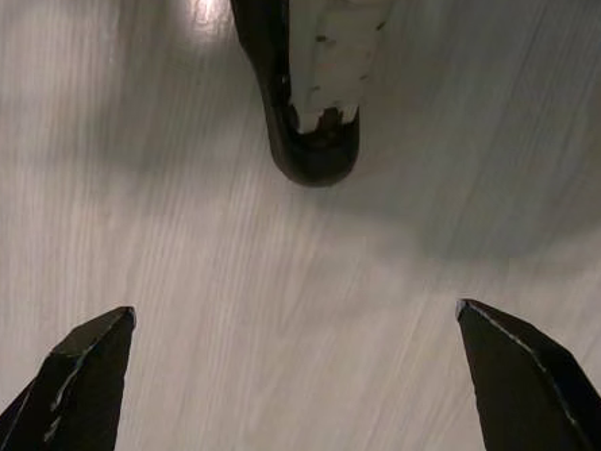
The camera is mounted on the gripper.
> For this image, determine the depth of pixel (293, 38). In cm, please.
30.1
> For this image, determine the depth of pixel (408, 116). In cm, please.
43.3
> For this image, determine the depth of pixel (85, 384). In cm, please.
8.2
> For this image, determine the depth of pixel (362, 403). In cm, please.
55.2
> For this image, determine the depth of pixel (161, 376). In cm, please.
50.2
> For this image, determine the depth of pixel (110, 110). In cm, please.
39.4
